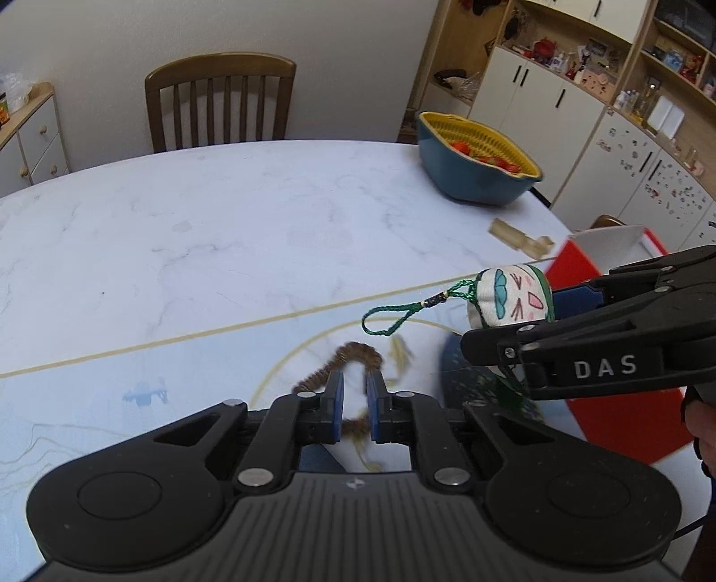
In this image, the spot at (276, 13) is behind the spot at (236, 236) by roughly 40 centimeters.
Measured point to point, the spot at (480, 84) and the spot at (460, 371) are 260 centimeters apart.
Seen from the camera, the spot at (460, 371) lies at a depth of 26 centimeters.
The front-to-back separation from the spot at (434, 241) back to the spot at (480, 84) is 170 centimeters.
